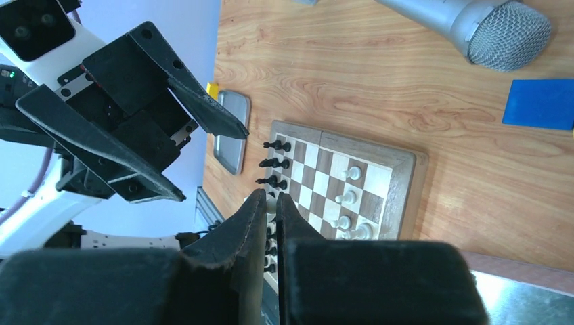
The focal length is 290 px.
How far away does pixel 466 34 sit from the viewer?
222mm

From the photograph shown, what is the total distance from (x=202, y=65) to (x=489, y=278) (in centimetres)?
83.8

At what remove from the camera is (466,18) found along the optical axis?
0.222 meters

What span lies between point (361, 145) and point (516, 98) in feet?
0.511

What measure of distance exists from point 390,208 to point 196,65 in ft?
2.396

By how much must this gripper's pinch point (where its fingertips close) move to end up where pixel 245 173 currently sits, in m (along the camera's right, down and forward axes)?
(-0.083, 0.011, 0.516)

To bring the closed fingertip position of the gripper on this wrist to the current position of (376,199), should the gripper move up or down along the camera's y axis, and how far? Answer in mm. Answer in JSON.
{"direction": "down", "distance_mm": 25}

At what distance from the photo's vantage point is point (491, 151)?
247 mm

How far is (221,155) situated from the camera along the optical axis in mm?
788

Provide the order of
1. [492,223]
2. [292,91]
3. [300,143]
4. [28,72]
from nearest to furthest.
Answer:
[28,72], [492,223], [300,143], [292,91]

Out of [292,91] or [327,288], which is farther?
[292,91]

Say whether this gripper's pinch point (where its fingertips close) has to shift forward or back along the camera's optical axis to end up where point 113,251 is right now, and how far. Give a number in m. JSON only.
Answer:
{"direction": "back", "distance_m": 0.115}

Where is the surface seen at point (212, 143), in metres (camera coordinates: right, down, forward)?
(-0.212, -0.052, 0.865)

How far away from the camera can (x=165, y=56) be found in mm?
224

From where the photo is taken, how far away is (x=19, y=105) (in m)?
0.182

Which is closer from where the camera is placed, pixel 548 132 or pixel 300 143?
pixel 548 132

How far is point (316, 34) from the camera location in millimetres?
448

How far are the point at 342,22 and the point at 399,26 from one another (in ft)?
0.327

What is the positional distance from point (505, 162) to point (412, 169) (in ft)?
0.243

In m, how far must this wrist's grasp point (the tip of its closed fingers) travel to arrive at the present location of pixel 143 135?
0.147

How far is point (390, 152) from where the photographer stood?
0.304 metres

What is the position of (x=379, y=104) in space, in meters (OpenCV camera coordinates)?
(0.114, -0.067, 0.347)

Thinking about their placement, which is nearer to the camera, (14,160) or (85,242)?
(85,242)

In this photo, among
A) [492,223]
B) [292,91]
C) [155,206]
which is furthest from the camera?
[155,206]

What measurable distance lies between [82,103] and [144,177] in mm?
79

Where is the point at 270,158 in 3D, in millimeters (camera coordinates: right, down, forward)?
(-24, -5, 520)

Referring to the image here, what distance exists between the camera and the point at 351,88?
38.6 cm
